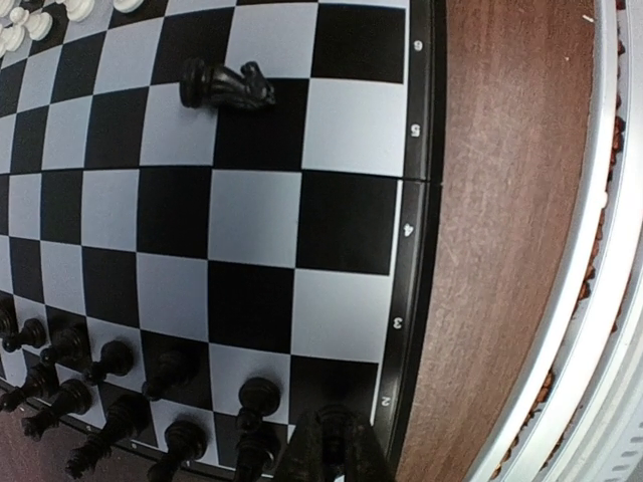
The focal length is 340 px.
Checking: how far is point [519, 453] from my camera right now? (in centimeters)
Roughly 13.3 cm.
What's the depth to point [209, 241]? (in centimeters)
Roughly 11.3 cm.
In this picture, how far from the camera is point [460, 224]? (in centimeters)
Roughly 12.2 cm.
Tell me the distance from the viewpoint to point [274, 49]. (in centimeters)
Roughly 10.3 cm.
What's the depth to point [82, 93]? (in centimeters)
Roughly 10.9 cm.
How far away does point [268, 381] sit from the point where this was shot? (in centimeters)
Roughly 11.8 cm.
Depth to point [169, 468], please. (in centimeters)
Roughly 10.1 cm.
